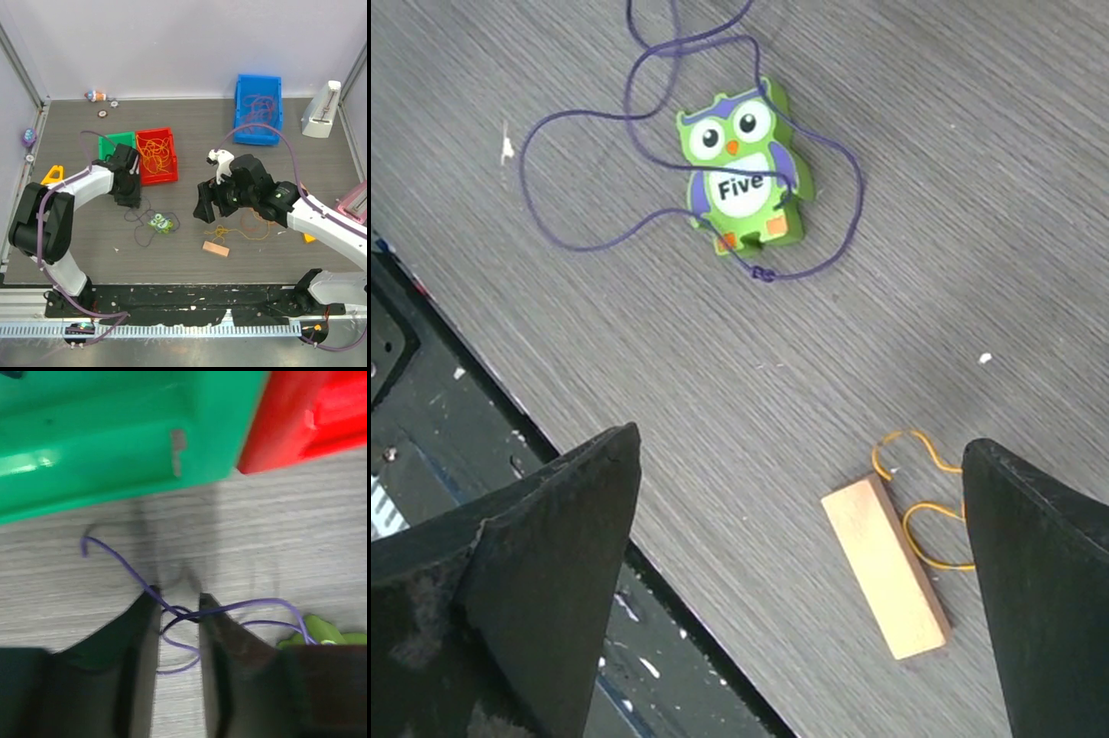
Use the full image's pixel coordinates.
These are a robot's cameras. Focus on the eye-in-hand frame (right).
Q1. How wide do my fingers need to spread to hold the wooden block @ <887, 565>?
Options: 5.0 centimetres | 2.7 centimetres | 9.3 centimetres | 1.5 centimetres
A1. 2.7 centimetres

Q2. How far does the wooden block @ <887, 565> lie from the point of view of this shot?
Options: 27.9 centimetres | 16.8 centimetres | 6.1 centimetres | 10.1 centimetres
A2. 27.9 centimetres

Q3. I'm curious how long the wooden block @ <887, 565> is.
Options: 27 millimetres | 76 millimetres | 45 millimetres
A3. 76 millimetres

